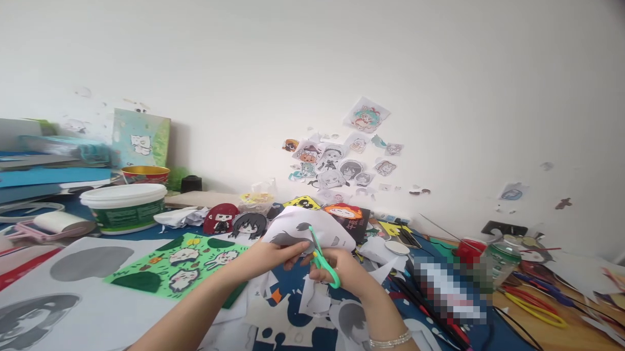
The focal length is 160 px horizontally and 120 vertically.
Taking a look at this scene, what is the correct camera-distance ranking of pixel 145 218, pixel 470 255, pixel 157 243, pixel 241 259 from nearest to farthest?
pixel 241 259 < pixel 157 243 < pixel 145 218 < pixel 470 255

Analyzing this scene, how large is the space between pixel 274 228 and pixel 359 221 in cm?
38.0

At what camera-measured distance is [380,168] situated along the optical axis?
2.126 feet

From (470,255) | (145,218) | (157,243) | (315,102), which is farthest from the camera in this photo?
(315,102)

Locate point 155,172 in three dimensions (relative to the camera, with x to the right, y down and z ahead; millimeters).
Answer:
(-557, -19, 638)

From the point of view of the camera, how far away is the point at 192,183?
2.259ft

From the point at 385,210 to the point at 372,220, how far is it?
13.0cm

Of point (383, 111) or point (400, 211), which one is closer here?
point (383, 111)

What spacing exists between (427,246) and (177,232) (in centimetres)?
76.3

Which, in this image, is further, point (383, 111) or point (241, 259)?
point (383, 111)

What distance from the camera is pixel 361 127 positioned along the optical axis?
1.951 ft

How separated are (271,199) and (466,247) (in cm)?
72.4

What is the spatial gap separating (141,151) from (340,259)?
2.951ft

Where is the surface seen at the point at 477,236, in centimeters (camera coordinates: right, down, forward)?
(80.1, 39.3, 73.4)

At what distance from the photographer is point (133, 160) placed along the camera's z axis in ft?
2.379

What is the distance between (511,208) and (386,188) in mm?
624

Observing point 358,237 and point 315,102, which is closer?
point 358,237

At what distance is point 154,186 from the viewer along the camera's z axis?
469 millimetres

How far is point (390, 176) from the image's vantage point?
66.0cm

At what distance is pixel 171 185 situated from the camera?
0.731 metres

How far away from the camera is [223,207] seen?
19.70 inches

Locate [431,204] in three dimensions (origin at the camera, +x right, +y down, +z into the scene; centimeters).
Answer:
(53.4, 16.9, 68.6)

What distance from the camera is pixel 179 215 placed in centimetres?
45.2
